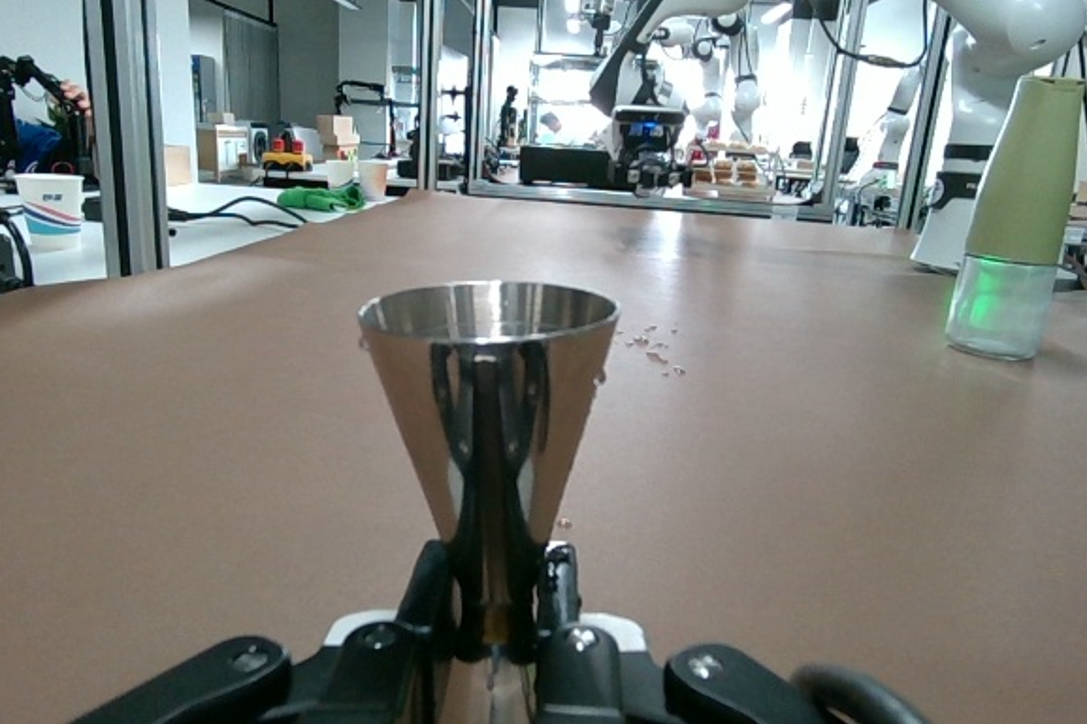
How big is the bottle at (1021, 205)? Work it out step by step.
Real size ≈ 23.0 cm
Opposite edges: (989, 355), (1050, 78)
Size in pixels = √((1050 − 989)² + (355 − 78)²) = 284 px
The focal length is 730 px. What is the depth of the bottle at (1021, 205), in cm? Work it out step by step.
Depth = focal length × real size / size in pixels = 730 × 23.0 / 284 = 59.1 cm
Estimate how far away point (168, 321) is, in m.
0.56
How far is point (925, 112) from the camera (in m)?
1.68
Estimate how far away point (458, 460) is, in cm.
12.1
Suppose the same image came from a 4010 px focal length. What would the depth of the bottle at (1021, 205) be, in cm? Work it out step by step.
Depth = focal length × real size / size in pixels = 4010 × 23.0 / 284 = 324.8 cm
